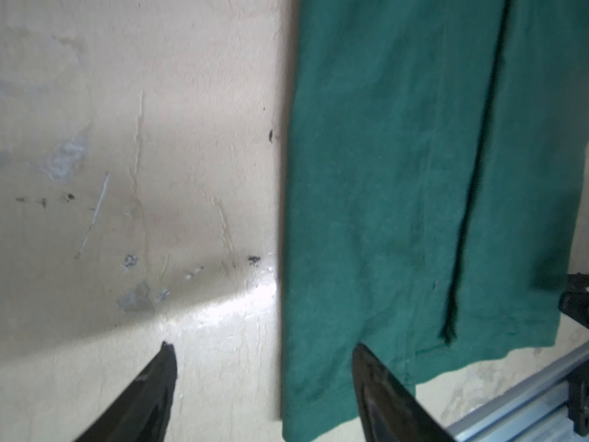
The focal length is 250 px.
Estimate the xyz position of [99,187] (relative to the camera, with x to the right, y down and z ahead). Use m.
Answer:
(-0.091, -0.015, 0.105)

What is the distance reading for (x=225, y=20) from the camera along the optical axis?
118 millimetres

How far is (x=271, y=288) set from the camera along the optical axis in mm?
147

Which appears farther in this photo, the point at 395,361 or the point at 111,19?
the point at 395,361

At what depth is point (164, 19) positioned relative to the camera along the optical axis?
0.107 metres

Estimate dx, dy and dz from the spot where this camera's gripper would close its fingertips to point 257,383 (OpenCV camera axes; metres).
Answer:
(-0.011, 0.045, 0.058)

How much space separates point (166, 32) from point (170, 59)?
0.036 feet

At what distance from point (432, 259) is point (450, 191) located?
46mm

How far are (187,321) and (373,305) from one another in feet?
0.378

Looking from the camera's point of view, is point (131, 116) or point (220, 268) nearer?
point (131, 116)

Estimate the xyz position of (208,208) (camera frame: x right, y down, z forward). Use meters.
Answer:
(-0.046, -0.006, 0.127)

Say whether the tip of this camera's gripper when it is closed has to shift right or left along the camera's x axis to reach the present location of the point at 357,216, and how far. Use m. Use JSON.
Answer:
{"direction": "right", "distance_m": 0.049}

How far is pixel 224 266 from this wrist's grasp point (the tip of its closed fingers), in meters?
0.054

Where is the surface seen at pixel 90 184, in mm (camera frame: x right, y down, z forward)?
(-95, -16, 104)

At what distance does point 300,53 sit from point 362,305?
0.144 m

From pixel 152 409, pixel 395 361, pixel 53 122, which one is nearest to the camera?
pixel 152 409

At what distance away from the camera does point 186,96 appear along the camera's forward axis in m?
0.115

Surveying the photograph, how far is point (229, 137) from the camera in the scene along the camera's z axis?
0.414 feet

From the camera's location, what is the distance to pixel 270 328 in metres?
0.150

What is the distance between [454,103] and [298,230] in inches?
5.23

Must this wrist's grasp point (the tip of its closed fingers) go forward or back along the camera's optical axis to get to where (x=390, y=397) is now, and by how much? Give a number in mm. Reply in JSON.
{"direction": "back", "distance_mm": 19}

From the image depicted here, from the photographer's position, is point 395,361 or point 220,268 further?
point 395,361

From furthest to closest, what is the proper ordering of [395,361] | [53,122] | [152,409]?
[395,361]
[53,122]
[152,409]

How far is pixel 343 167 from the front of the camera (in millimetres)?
145

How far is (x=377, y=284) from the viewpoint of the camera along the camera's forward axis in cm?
16.6

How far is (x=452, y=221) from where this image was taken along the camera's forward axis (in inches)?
7.42

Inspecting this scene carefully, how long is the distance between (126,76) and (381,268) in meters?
0.171
